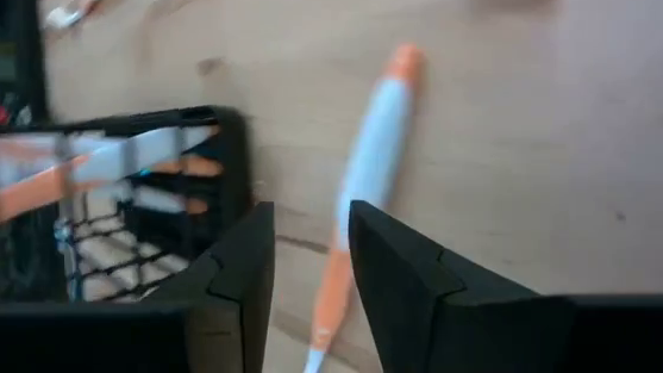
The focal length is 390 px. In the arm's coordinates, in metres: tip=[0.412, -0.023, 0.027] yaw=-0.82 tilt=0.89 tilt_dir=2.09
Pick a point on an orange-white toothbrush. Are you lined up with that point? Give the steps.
Orange-white toothbrush: pixel (366, 187)
Spot straight below the gripper: (389, 198)
Error right in the picture ≈ -0.007 m
Error up in the picture ≈ 0.003 m
Picture right, in the arm's axes = (cos(yaw), sin(yaw)) = (cos(-0.82), sin(-0.82)) = (0.682, -0.731)
Picture up, in the arm's axes = (-sin(yaw), cos(yaw)) = (0.731, 0.682)
Move = error right × picture right + error up × picture up = -0.007 × (0.682, -0.731) + 0.003 × (0.731, 0.682) = (-0.003, 0.007) m
Target = tip + move = (0.412, -0.023) + (-0.003, 0.007) = (0.409, -0.016) m
Length of the move = √((-0.003)² + 0.007²) = 0.008 m
Lined up (within 0.02 m)? 0.008 < 0.02, so yes
